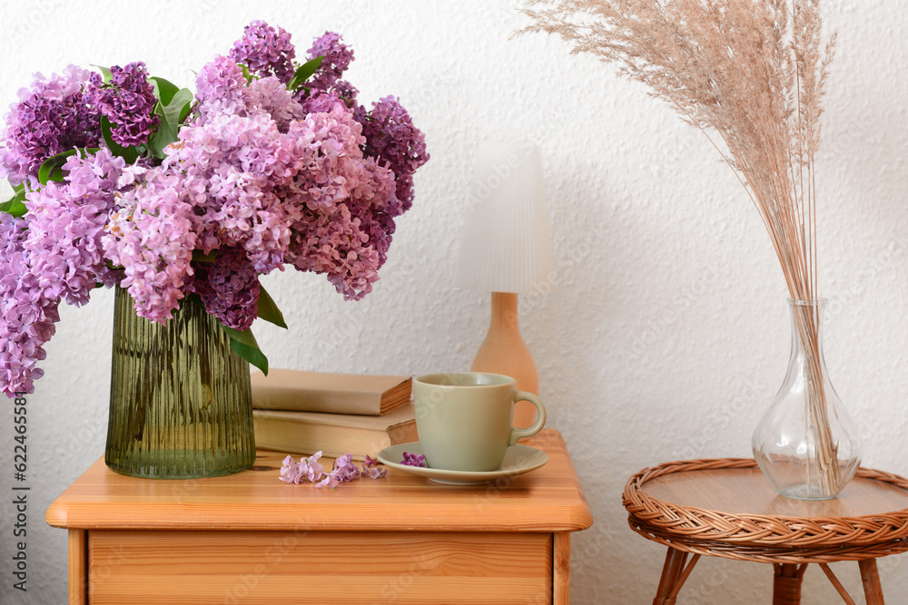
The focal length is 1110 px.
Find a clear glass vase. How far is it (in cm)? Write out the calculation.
Position in the image: (806, 420)
Edge pixels: (806, 300), (808, 498)
Size in the image = √((808 - 806)² + (498 - 300)²) = 198 px
Actual size ≈ 20.4 cm
Depth = focal length × actual size / size in the image = 1110 × 20.4 / 198 = 114.4 cm
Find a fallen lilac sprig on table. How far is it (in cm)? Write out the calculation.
Position in the image: (331, 477)
Edge pixels: (281, 471), (387, 470)
Size in the image = √((387 - 281)² + (471 - 470)²) = 106 px
Actual size ≈ 10.1 cm
Depth = focal length × actual size / size in the image = 1110 × 10.1 / 106 = 105.8 cm
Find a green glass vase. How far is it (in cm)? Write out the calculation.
Position in the image: (177, 396)
Edge pixels: (123, 289), (199, 476)
Size in the image = √((199 - 123)² + (476 - 289)²) = 202 px
Actual size ≈ 19.1 cm
Depth = focal length × actual size / size in the image = 1110 × 19.1 / 202 = 105.0 cm
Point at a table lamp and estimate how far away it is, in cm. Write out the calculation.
Position in the image: (507, 257)
Edge pixels: (504, 145), (518, 425)
Size in the image = √((518 - 504)² + (425 - 145)²) = 280 px
Actual size ≈ 31.4 cm
Depth = focal length × actual size / size in the image = 1110 × 31.4 / 280 = 124.5 cm
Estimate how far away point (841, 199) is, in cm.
138.3
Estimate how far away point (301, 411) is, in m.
1.165
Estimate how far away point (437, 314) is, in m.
1.420
